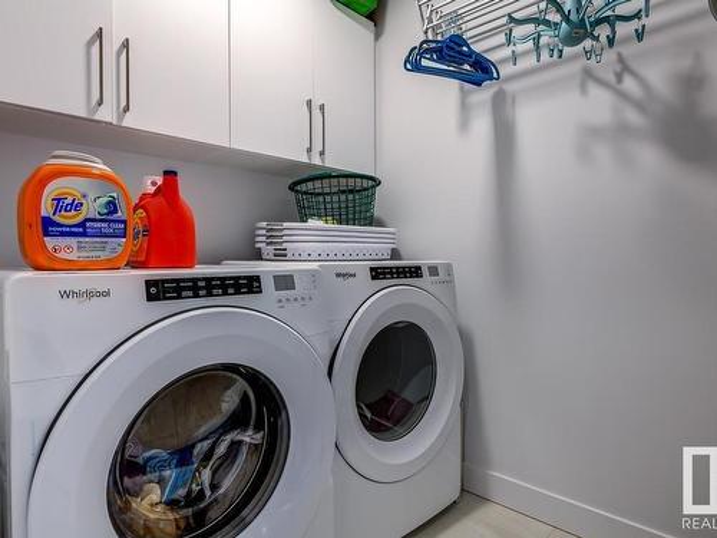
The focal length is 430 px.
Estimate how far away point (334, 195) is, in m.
1.636
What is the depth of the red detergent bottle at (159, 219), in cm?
98.8
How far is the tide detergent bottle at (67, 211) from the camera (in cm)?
82.9
